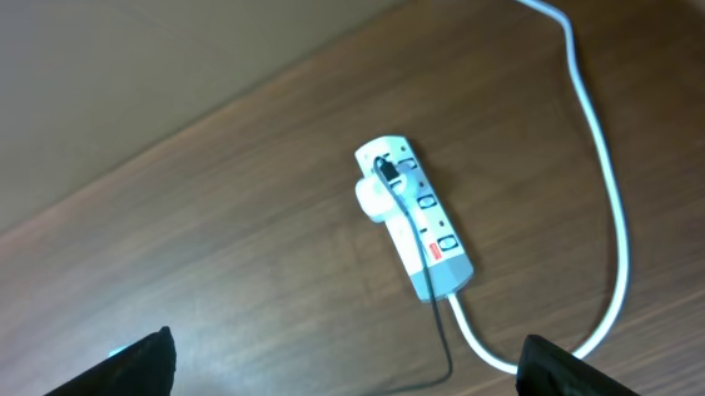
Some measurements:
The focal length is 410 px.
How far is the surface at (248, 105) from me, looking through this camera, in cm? 62.7 cm
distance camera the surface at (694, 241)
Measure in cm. 39.1 cm
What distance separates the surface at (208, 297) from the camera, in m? 0.523 m
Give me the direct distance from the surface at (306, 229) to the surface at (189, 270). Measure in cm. 17.5 cm
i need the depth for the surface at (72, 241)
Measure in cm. 63.3 cm
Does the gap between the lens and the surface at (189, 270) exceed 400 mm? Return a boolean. true
